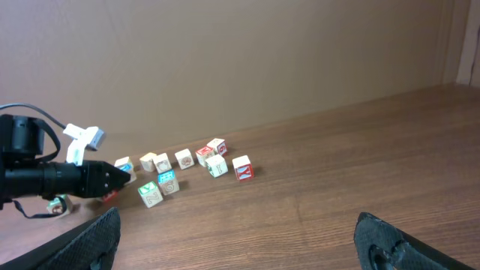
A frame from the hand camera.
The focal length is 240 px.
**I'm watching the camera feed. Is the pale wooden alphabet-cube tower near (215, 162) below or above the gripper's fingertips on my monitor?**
The pale wooden alphabet-cube tower near (215, 162) appears above the gripper's fingertips in the camera image.

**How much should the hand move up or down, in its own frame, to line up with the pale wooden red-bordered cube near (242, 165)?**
In the gripper's own frame, the vertical correction needed to align with the pale wooden red-bordered cube near (242, 165) is 0.158 metres down.

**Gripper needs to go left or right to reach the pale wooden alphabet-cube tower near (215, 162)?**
With the gripper as reference, the pale wooden alphabet-cube tower near (215, 162) sits to the left.

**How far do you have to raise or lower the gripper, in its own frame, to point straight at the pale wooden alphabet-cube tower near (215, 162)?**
In the gripper frame, the vertical correction needed to align with the pale wooden alphabet-cube tower near (215, 162) is 0.170 metres down.

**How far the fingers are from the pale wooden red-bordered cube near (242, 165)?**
The distance separating the pale wooden red-bordered cube near (242, 165) from the fingertips is 0.338 metres.

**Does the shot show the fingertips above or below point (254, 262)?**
The fingertips appear above point (254, 262) in the shot.

